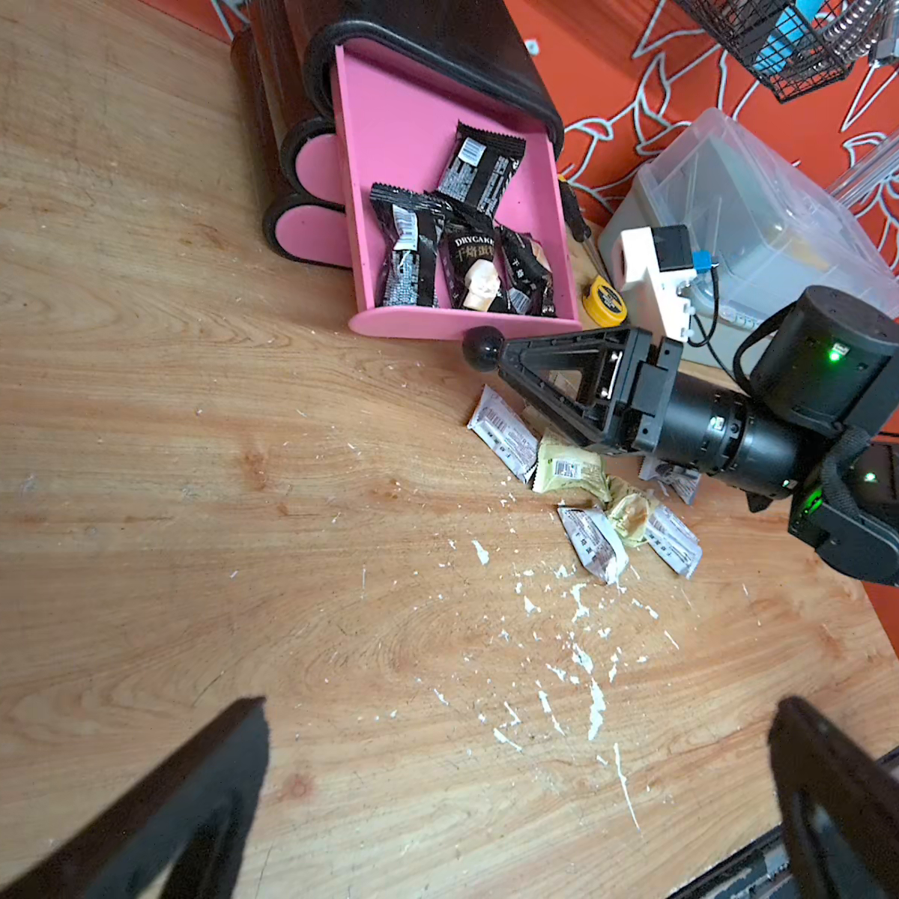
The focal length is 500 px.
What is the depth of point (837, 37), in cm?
43.5
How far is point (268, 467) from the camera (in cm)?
31.7
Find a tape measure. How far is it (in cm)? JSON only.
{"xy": [602, 301], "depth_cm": 62.3}
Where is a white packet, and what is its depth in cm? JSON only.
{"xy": [497, 422], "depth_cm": 43.2}
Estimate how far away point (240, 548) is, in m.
0.29
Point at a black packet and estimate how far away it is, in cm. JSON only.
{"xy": [412, 213], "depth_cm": 31.9}
